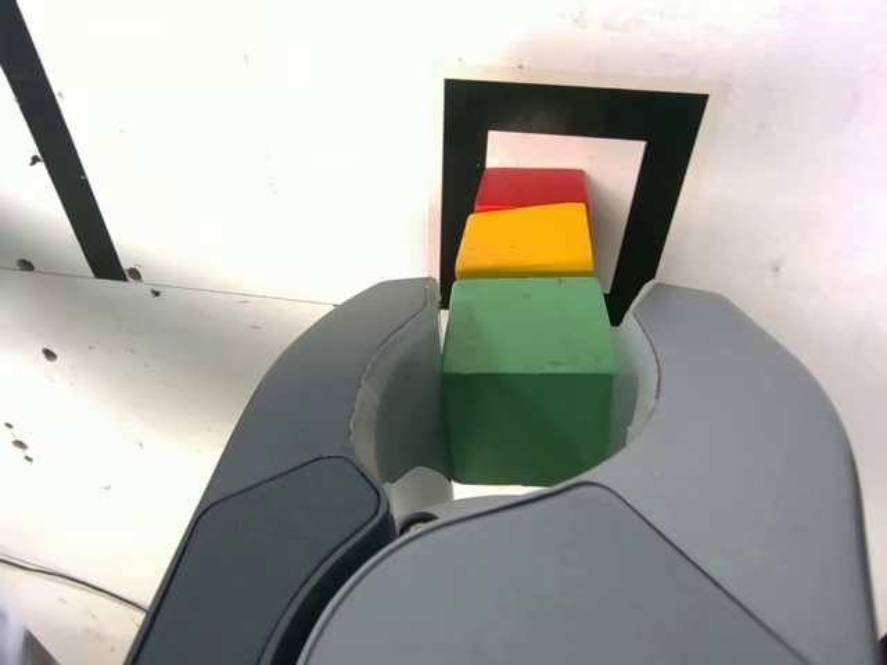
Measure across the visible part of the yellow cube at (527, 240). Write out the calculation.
Actual span ≈ 4.0 cm
Endpoints: (462, 243), (591, 239)
Span in the image = √((591 − 462)² + (243 − 239)²) = 129 px
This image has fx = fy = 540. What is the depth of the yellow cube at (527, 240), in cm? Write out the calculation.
Depth = focal length × actual span / span in the image = 540 × 4.0 / 129 = 16.7 cm
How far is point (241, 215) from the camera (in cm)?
25.4
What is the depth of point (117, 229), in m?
0.27
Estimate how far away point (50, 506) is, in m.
0.45
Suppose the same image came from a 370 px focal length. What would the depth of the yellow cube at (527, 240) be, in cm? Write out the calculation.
Depth = focal length × actual span / span in the image = 370 × 4.0 / 129 = 11.5 cm
